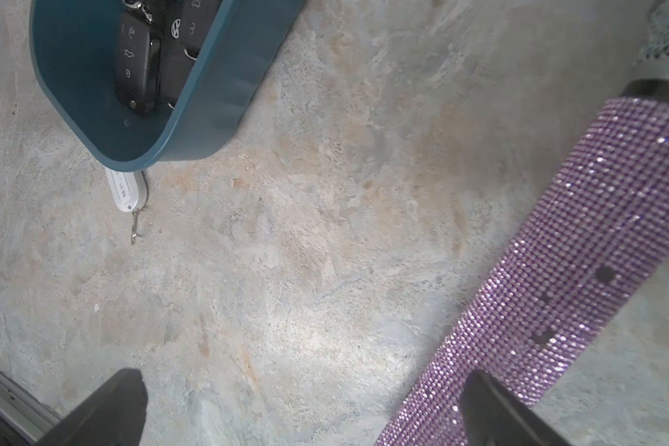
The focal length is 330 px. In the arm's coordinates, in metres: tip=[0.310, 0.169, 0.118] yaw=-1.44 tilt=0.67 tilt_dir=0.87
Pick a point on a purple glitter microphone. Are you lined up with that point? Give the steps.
Purple glitter microphone: at (668, 145)
Where the gripper would land, going straight down: (390, 288)
Gap right in the picture ≈ 0.097 m
Gap up in the picture ≈ 0.065 m
Picture right, in the arm's axes = (cos(yaw), sin(yaw)) = (cos(-1.44), sin(-1.44)) = (0.130, -0.991)
Picture up, in the arm's axes = (-sin(yaw), cos(yaw)) = (0.991, 0.130)
Move = gap right · picture right + gap up · picture up = 0.097 · (0.130, -0.991) + 0.065 · (0.991, 0.130) = (0.077, -0.088) m
Target = tip + move = (0.310, 0.169) + (0.077, -0.088) = (0.387, 0.081) m
Length of the move = √(0.077² + (-0.088)²) = 0.117 m
Lined up (within 0.02 m)? 0.117 ≥ 0.02, so no
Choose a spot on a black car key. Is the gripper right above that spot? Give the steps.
Black car key: at (138, 40)
Where the gripper would land, going straight down: (390, 288)
Gap right in the picture ≈ -0.178 m
Gap up in the picture ≈ 0.157 m
Picture right, in the arm's axes = (cos(yaw), sin(yaw)) = (cos(-1.44), sin(-1.44)) = (0.130, -0.991)
Picture up, in the arm's axes = (-sin(yaw), cos(yaw)) = (0.991, 0.130)
Move = gap right · picture right + gap up · picture up = -0.178 · (0.130, -0.991) + 0.157 · (0.991, 0.130) = (0.132, 0.197) m
Target = tip + move = (0.310, 0.169) + (0.132, 0.197) = (0.442, 0.366) m
Length of the move = √(0.132² + 0.197²) = 0.237 m
Lined up (within 0.02 m)? 0.237 ≥ 0.02, so no
